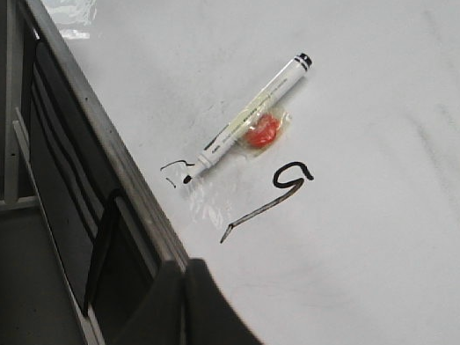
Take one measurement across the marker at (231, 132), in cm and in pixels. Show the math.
True size ≈ 14.8 cm
Edge pixels: (183, 181), (308, 56)
Size in pixels = √((308 − 183)² + (181 − 56)²) = 177 px
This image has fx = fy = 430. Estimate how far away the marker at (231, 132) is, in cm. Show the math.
Depth = focal length × true size ÷ size in pixels = 430 × 14.8 ÷ 177 = 36.0 cm
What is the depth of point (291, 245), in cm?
30.6
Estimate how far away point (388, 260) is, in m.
0.272
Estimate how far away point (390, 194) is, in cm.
28.8
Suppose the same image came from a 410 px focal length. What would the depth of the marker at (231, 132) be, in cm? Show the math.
Depth = focal length × true size ÷ size in pixels = 410 × 14.8 ÷ 177 = 34.3 cm
